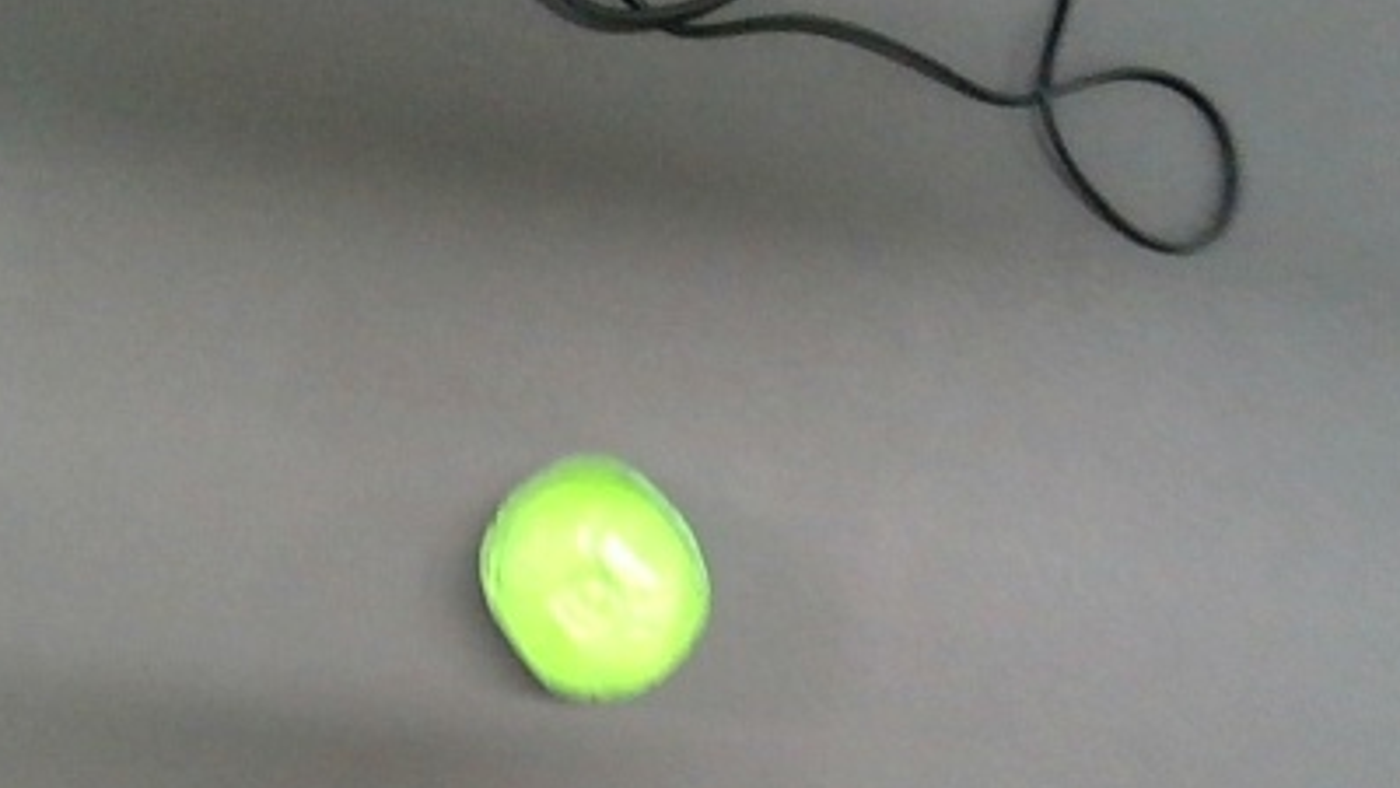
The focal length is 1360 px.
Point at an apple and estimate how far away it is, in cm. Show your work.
Pixel: (593, 583)
Endpoints: (508, 496), (679, 667)
Size in pixels = sqrt((679 - 508)^2 + (667 - 496)^2) = 242 px
True size: about 7.1 cm
Distance from the camera = focal length * true size / size in pixels = 1360 * 7.1 / 242 = 39.9 cm
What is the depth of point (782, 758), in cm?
46.4
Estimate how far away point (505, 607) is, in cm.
39.4
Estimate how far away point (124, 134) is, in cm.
44.6
